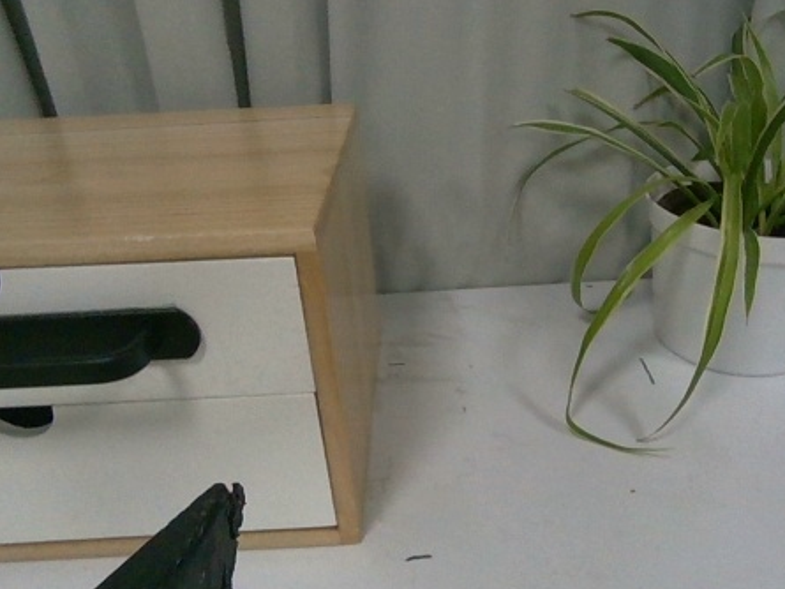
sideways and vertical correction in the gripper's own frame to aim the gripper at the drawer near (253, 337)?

left by 4.0 in, down by 4.3 in

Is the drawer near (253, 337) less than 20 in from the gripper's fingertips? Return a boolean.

true

